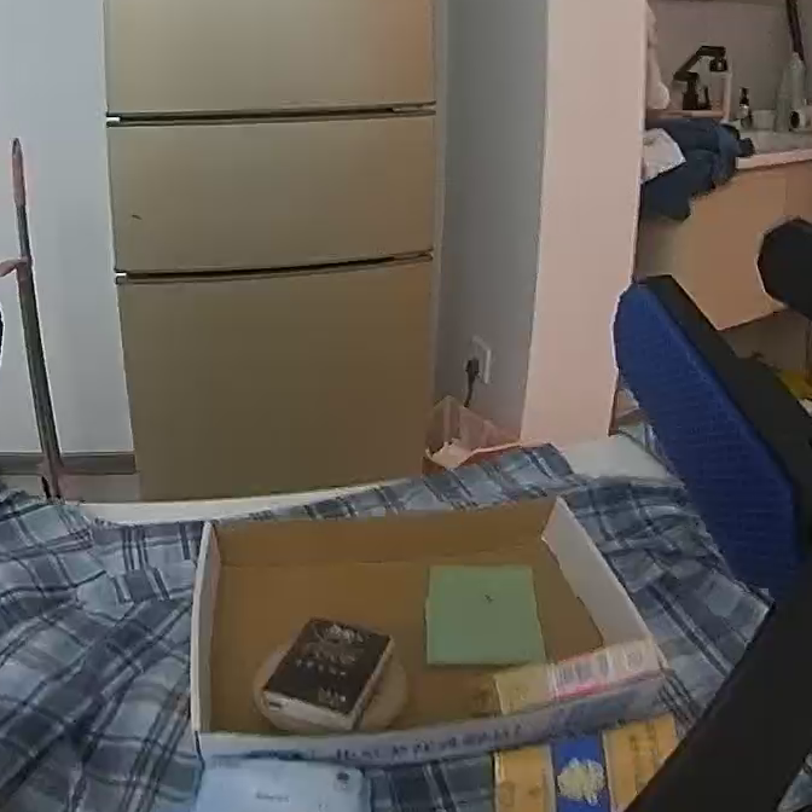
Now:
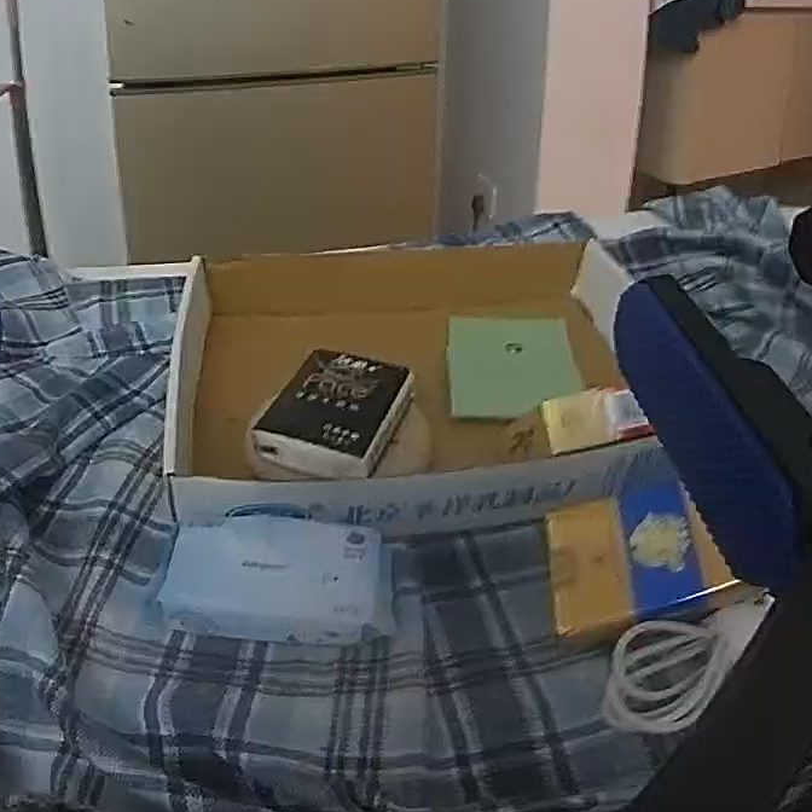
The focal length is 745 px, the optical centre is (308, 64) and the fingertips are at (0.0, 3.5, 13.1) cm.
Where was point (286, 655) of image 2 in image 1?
out of view
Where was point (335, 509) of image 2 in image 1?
[327, 751]
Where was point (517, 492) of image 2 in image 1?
[473, 736]
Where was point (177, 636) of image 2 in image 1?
out of view
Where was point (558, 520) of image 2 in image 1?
[504, 760]
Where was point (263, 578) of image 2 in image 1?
[270, 806]
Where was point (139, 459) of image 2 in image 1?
[165, 700]
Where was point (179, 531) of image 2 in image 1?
[204, 769]
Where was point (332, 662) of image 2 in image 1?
out of view
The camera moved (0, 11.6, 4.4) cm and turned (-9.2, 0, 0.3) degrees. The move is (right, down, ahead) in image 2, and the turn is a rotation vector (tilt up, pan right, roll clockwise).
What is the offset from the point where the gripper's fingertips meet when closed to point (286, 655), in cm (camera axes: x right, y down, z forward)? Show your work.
Match in image 1: out of view, so can't triangulate
Depth by eye ≈ 19.3 cm
Right of the camera ≈ -0.7 cm
Down from the camera ≈ 20.0 cm
Offset = (right, down, depth) − fingertips = (-0.7, 20.0, 19.3) − (0.0, 3.5, 13.1) = (-0.7, 16.5, 6.2) cm
Would the fingertips close on that exact spot? no
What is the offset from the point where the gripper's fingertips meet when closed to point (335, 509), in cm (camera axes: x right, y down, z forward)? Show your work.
Match in image 1: (327, 751)
Lens distortion: too large to triangulate
Depth by eye ≈ 24.1 cm
Right of the camera ≈ 1.0 cm
Down from the camera ≈ 16.6 cm
Offset = (right, down, depth) − fingertips = (1.0, 16.6, 24.1) − (0.0, 3.5, 13.1) = (1.0, 13.1, 11.0) cm
Would the fingertips close on that exact spot? no
